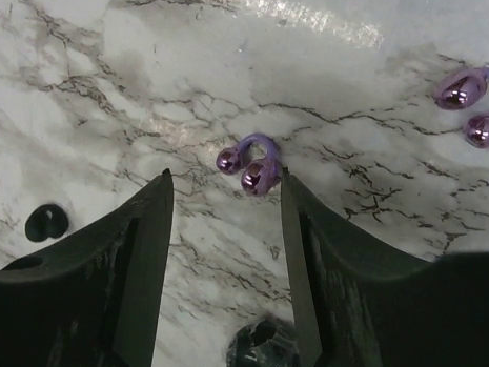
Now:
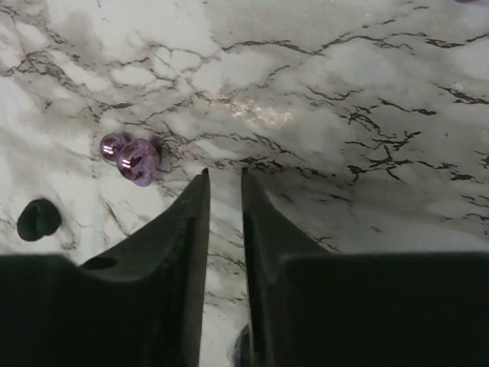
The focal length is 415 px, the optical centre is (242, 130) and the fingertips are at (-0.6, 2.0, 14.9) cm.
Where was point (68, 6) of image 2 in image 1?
[124, 46]
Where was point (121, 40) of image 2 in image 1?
[169, 82]
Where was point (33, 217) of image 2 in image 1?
[43, 220]
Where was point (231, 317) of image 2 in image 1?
[222, 324]
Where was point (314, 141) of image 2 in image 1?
[321, 186]
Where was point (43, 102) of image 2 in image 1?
[77, 119]
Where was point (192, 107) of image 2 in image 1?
[223, 146]
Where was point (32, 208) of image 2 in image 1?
[42, 212]
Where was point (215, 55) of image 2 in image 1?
[251, 109]
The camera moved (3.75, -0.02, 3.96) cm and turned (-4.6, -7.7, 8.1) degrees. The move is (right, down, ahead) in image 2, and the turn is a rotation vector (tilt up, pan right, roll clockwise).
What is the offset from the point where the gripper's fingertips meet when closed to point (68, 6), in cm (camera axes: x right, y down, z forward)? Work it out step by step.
Same point in image 1: (124, 46)
Lens distortion: small
Corrected for the turn = (124, 46) rotated by (4.6, 7.7, -8.1) degrees = (168, 27)
Disparity in x = 168 − 68 = 100 px
Pixels from centre = 168 − 242 = -74 px
Depth = (focal length × move right − pixels from centre × move ahead) ÷ disparity = (415 × 3.75 − (-74) × 3.96) ÷ 100 = (1556.25 − (-293.04)) ÷ 100 = 1849.29 ÷ 100 = 18.5 cm
Right of the camera = (x − centre x) × depth ÷ focal length = (68 − 242) × 18.5 ÷ 415 = -7.8 cm
Down from the camera = (y − centre y) × depth ÷ focal length = (6 − 130) × 18.5 ÷ 415 = -5.5 cm
From the fingertips = (right, down, depth) − fingertips = (-7.8, -5.5, 18.5) − (-0.6, 2.0, 14.9) = (-7.2, -7.5, 3.6) cm
Between the fingers? no
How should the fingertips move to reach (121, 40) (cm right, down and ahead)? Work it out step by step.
Same point in image 1: (169, 82)
Lens distortion: small
Corrected for the turn = (169, 82) rotated by (4.6, 7.7, -8.1) degrees = (217, 56)
Disparity in x = 217 − 121 = 96 px
Pixels from centre = 217 − 242 = -25 px
Depth = (focal length × move right − pixels from centre × move ahead) ÷ disparity = (415 × 3.75 − (-25) × 3.96) ÷ 96 = (1556.25 − (-99)) ÷ 96 = 1655.25 ÷ 96 = 17.2 cm
Right of the camera = (x − centre x) × depth ÷ focal length = (121 − 242) × 17.2 ÷ 415 = -5.0 cm
Down from the camera = (y − centre y) × depth ÷ focal length = (40 − 130) × 17.2 ÷ 415 = -3.7 cm
From the fingertips = (right, down, depth) − fingertips = (-5.0, -3.7, 17.2) − (-0.6, 2.0, 14.9) = (-4.4, -5.7, 2.3) cm
Between the fingers? no
